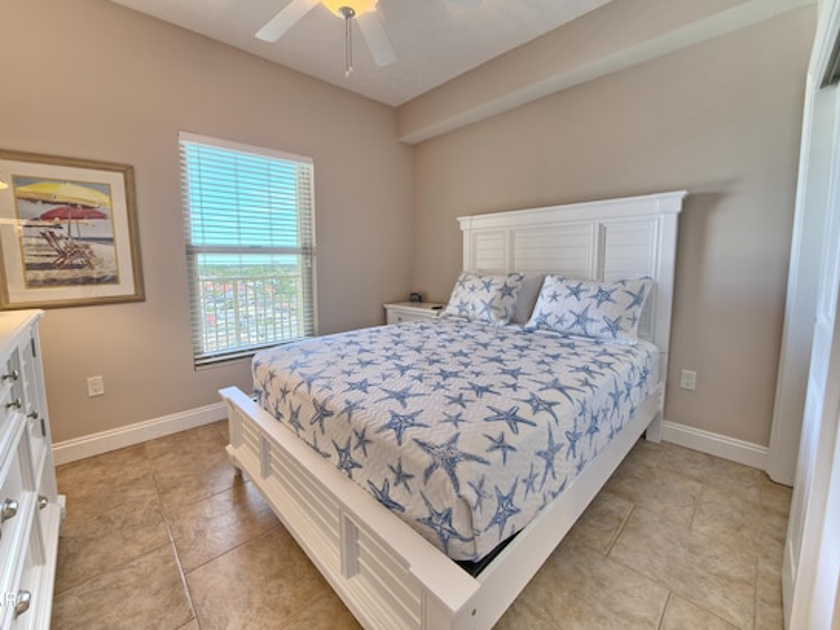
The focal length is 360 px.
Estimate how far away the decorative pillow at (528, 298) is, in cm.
273.6
